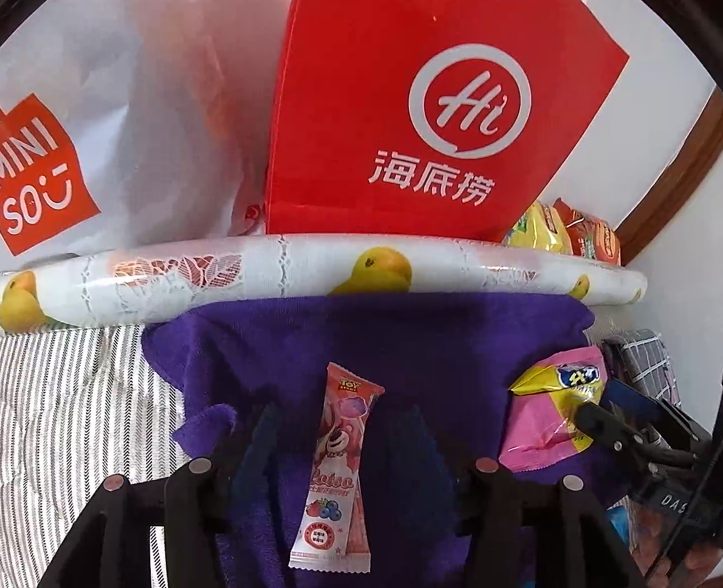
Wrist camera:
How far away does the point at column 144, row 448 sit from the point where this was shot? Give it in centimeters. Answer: 13.1
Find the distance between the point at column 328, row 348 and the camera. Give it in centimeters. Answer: 19.0
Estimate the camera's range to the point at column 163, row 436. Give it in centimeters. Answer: 14.0
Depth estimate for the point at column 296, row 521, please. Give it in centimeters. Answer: 13.0
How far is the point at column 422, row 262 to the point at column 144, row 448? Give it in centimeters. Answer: 21.0
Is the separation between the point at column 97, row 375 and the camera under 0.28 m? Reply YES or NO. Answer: YES
